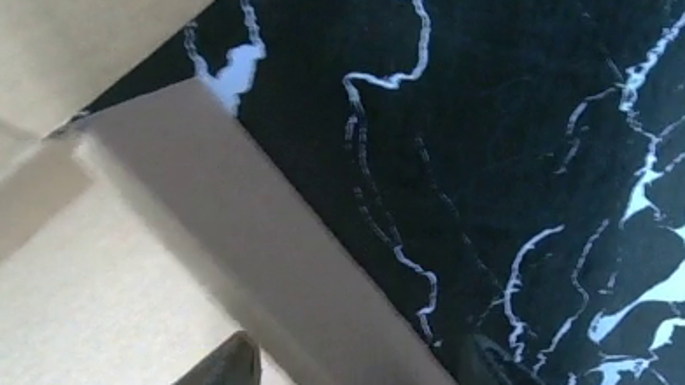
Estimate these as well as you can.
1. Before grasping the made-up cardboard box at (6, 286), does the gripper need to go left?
Yes.
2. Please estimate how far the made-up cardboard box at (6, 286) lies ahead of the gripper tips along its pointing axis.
2.9 cm.
